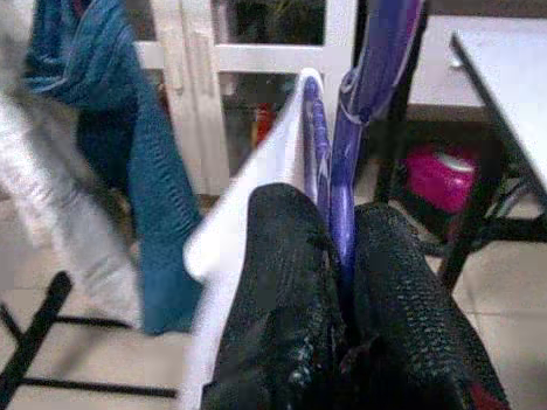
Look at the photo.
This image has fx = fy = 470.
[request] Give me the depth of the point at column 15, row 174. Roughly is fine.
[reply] 465 millimeters.
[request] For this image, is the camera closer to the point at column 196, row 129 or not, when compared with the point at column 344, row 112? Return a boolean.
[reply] False
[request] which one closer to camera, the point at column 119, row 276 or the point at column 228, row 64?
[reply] The point at column 119, row 276.
